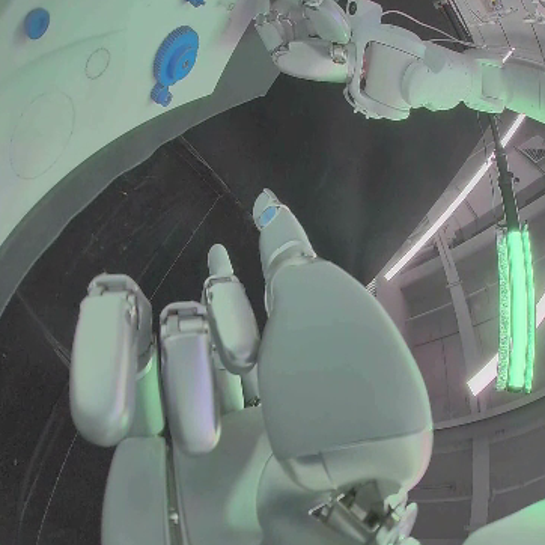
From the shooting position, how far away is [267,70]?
47.6cm

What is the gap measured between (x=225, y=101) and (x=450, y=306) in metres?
3.185

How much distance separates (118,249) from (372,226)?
1.315 metres

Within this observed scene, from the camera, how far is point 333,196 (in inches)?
40.66

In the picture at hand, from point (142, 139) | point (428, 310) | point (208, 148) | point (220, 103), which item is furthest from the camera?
point (428, 310)

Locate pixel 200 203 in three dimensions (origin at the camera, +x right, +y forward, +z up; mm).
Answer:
(-293, 790, 226)

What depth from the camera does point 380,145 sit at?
2.939 feet

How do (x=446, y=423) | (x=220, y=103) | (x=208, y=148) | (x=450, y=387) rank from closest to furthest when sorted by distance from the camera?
(x=220, y=103), (x=208, y=148), (x=446, y=423), (x=450, y=387)

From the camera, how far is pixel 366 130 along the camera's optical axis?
0.851m

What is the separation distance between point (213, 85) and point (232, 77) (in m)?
0.071

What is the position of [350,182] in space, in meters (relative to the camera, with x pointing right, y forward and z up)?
(0.410, 1.000, 0.386)

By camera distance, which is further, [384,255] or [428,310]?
[428,310]

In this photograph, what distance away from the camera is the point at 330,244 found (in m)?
1.196

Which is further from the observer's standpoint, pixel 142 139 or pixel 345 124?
pixel 345 124

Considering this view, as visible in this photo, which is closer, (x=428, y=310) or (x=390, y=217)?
(x=390, y=217)

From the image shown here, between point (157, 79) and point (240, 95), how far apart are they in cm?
37.3

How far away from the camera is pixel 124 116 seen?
0.563 ft

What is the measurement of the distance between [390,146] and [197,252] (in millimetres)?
1051

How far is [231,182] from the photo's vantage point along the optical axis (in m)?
0.885

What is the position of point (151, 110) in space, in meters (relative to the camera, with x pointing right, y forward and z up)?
(-0.161, 0.211, 0.174)

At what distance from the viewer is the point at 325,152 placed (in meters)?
0.901

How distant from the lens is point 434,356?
2.137 m

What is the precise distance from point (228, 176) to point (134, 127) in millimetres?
691
